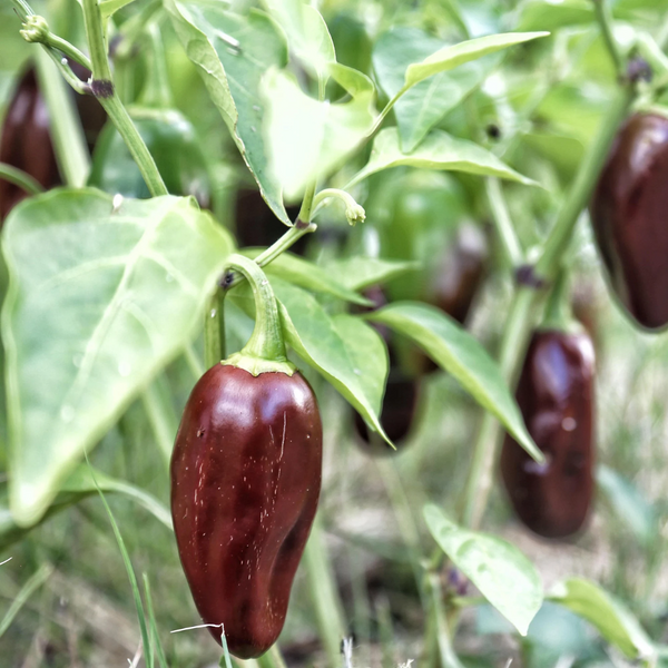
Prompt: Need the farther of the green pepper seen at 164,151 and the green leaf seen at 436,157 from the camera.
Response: the green pepper

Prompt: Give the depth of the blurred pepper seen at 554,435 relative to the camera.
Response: 48.3 centimeters

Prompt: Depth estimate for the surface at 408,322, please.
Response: 37.4 centimeters

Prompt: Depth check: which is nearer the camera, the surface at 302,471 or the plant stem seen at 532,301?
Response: the surface at 302,471

